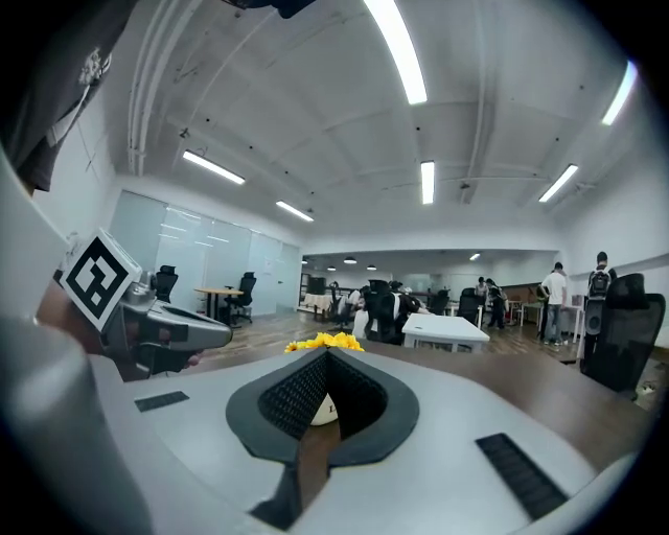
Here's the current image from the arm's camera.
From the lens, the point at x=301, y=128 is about 2.26 m away.
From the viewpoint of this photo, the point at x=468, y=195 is 3.00 m away.
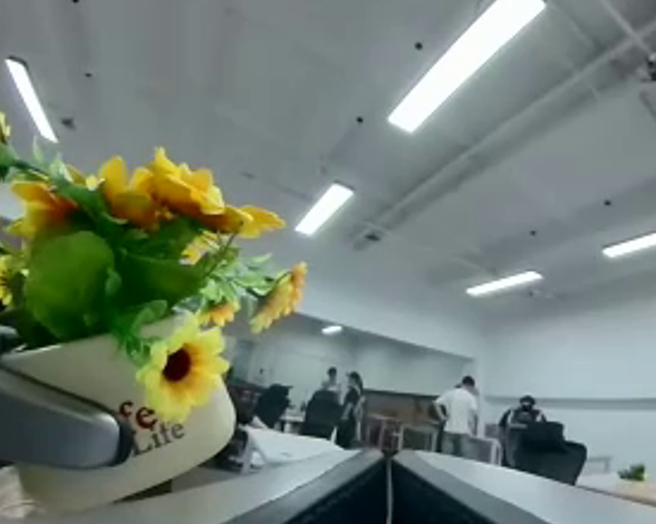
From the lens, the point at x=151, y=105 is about 4.05 m away.
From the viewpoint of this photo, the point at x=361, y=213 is 5.10 m away.
